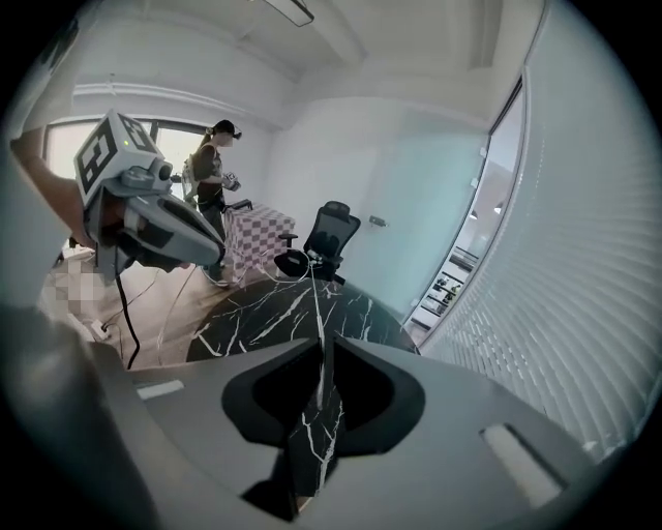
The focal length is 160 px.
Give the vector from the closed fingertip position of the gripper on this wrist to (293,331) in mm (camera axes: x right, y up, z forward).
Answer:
(-116, -186, 393)

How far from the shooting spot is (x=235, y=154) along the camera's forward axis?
207.5cm

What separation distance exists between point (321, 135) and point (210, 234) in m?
2.46

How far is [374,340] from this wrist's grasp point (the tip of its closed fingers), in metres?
0.55

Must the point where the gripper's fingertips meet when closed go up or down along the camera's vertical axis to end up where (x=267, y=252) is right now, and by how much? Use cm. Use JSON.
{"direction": "up", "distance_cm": 16.3}

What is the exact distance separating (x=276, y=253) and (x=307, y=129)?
1936mm

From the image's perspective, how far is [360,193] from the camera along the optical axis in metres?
1.76

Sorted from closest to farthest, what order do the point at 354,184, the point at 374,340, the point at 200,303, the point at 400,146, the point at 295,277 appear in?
the point at 374,340, the point at 295,277, the point at 200,303, the point at 400,146, the point at 354,184

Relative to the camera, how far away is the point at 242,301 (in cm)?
55.2

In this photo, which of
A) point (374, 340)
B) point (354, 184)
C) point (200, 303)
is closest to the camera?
point (374, 340)

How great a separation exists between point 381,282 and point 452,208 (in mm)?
1158

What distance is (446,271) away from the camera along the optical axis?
167.8 centimetres

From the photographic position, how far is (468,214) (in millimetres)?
1218

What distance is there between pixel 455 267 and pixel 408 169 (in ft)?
4.25

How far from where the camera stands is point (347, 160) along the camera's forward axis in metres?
1.75

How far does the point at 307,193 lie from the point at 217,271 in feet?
5.22

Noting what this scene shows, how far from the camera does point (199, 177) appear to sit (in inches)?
40.09

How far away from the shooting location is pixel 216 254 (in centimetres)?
13.6

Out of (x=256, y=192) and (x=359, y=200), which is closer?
(x=359, y=200)

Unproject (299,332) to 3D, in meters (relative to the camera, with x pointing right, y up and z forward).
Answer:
(-0.102, -0.243, 0.502)

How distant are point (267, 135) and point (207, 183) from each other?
78.74 inches

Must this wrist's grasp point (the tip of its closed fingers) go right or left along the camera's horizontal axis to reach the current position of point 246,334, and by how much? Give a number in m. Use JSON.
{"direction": "left", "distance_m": 0.255}

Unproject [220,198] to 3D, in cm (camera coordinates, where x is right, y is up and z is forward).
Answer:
(-105.8, 62.5, 128.0)

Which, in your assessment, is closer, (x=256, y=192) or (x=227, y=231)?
(x=227, y=231)

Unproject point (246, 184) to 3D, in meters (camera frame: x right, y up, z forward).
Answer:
(-1.512, 1.420, 2.492)

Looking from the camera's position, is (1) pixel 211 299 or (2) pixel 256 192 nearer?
(1) pixel 211 299

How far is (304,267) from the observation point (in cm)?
155.6
